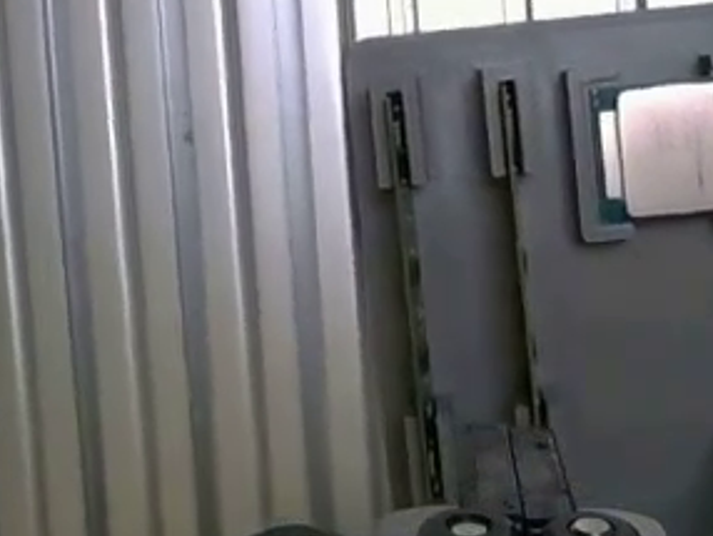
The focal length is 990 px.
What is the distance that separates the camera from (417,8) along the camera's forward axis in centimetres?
33.2

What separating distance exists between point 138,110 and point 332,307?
0.096m

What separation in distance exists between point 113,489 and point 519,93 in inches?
7.86

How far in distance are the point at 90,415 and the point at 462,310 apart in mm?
137

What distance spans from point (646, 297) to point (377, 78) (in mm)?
118

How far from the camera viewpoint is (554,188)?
328mm

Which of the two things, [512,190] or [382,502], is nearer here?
[512,190]

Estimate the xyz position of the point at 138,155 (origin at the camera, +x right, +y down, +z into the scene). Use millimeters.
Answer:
(-76, -40, 346)

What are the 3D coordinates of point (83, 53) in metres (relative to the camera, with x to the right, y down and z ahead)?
(-0.094, -0.075, 0.342)

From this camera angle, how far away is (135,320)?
1.162ft

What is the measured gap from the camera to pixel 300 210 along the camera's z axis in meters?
0.346

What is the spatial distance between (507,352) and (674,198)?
0.077 metres

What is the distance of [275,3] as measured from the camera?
337mm

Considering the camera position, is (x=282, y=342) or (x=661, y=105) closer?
(x=661, y=105)

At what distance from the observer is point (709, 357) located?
0.334m

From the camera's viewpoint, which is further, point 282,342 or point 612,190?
point 282,342

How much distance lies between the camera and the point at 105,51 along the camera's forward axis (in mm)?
342

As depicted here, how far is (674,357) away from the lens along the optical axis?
334 mm

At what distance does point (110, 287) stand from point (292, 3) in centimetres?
11.8

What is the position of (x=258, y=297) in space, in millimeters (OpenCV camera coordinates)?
(-34, 10, 350)

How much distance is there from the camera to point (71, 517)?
36.5 centimetres

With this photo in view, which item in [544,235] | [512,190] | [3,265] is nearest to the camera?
[512,190]

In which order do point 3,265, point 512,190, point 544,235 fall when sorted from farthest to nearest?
1. point 3,265
2. point 544,235
3. point 512,190
